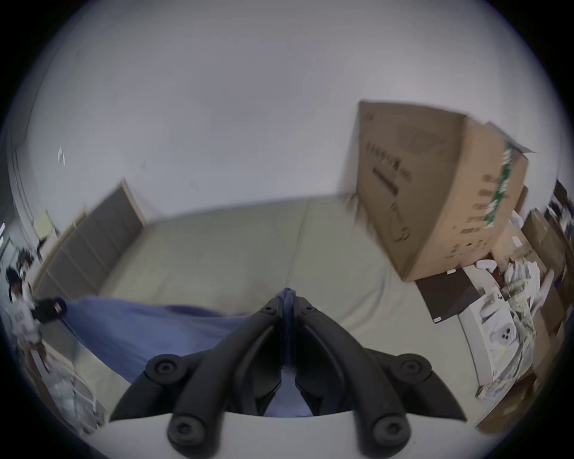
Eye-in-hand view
Is the distance from the camera to point 324,200 smaller than the distance from the camera to point 371,135?
no
How far from the camera would you say point 178,287 is, in centimetres? Answer in a sentence.
From where the picture was taken, point 178,287 is about 53.6 cm away.
What's the spatial distance between point 178,287 and point 312,191, in centimetres? Answer in a sentence.
The 3D distance between point 178,287 and point 312,191 comes to 79.6 cm.
how about point 312,191, is it farther than 140 cm from the camera
no
What's the range from the camera to point 294,235, in centimetres? Answer in a sentence.
The depth of point 294,235 is 68.6 cm.
What depth would a depth sensor at the camera report for point 159,133, in centimetres? Answer in a sentence.
Point 159,133 lies at roughly 66.5 cm from the camera.
